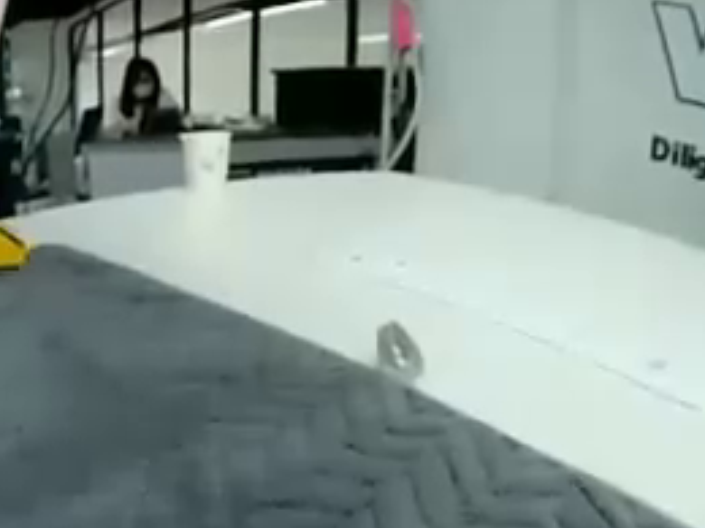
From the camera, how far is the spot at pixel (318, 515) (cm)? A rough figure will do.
15
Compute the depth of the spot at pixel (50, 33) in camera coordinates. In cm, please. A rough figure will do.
569
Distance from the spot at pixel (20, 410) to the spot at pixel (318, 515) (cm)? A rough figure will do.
13
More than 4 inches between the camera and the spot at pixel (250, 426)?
yes
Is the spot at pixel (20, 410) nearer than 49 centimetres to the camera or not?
yes
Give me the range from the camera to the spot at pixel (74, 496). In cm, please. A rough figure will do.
15
